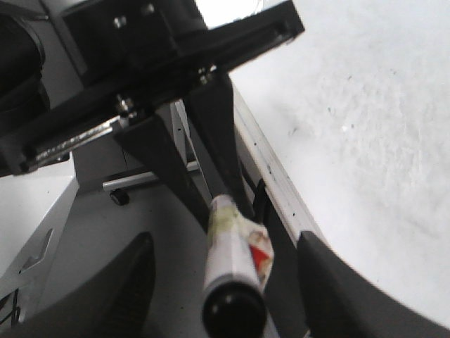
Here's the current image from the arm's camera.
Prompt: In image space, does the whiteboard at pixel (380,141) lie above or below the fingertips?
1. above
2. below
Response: 1.

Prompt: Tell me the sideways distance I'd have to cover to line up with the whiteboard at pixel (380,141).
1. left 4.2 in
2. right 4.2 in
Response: 2.

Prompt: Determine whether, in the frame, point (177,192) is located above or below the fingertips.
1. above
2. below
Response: 1.

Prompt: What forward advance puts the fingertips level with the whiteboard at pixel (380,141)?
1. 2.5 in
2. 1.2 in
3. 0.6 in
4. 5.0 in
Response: 4.

